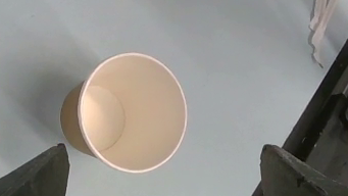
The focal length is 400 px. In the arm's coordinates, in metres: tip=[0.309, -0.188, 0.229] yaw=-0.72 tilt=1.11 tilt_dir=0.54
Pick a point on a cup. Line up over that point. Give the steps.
Cup: at (127, 112)
Going straight down, the gripper lands at: (33, 161)
Error right in the picture ≈ 0.084 m
Error up in the picture ≈ 0.046 m
Picture right, in the arm's axes = (cos(yaw), sin(yaw)) = (cos(-0.72), sin(-0.72)) = (0.752, -0.659)
Picture up, in the arm's axes = (-sin(yaw), cos(yaw)) = (0.659, 0.752)
Move = error right × picture right + error up × picture up = 0.084 × (0.752, -0.659) + 0.046 × (0.659, 0.752) = (0.093, -0.021) m
Goal = tip + move = (0.309, -0.188) + (0.093, -0.021) = (0.402, -0.209) m
Distance to move = √(0.093² + (-0.021)²) = 0.095 m
Lined up already (within 0.02 m)? 0.095 ≥ 0.02, so no
